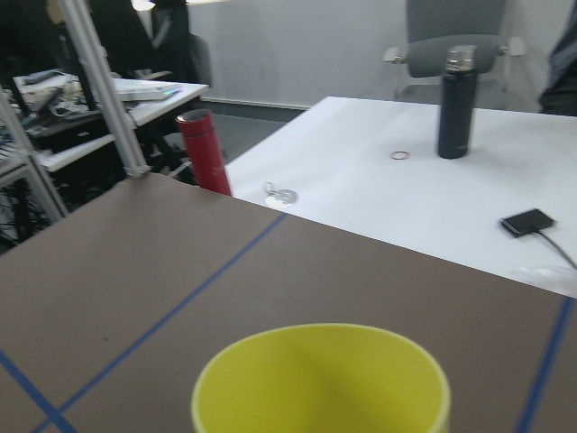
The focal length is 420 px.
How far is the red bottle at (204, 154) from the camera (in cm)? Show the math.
Actual size ≈ 5.7 cm
Edge pixels: (190, 159), (221, 149)
Size in pixels = sqrt((221 - 190)^2 + (159 - 149)^2) = 33 px
Distance = focal length * actual size / size in pixels = 420 * 5.7 / 33 = 72.5 cm
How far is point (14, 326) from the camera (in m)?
0.54
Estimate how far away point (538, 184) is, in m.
0.78
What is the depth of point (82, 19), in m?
0.73
